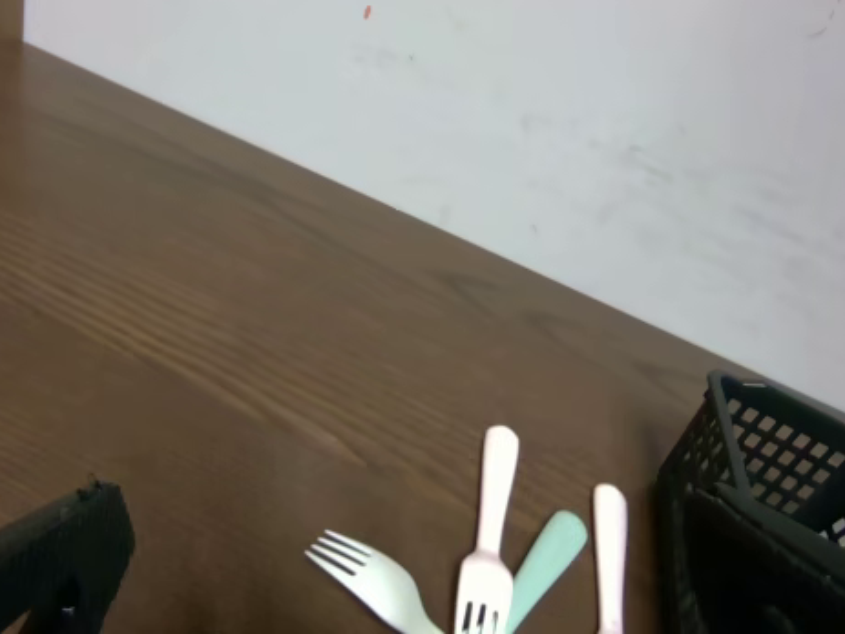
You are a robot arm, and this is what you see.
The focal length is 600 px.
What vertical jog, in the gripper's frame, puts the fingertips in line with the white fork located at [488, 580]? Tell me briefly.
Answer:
Just 185 mm down.
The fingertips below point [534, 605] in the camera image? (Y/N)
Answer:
N.
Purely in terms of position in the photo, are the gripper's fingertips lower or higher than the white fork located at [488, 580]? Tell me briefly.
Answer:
The gripper's fingertips are higher in the photo.
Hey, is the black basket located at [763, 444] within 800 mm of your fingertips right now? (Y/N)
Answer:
Y
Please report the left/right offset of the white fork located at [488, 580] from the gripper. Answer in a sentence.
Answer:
That's 45 mm to the right.
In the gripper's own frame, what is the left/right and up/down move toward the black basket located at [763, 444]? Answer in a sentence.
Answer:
It's 233 mm to the right and 174 mm down.
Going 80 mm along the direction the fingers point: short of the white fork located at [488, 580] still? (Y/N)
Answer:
Y
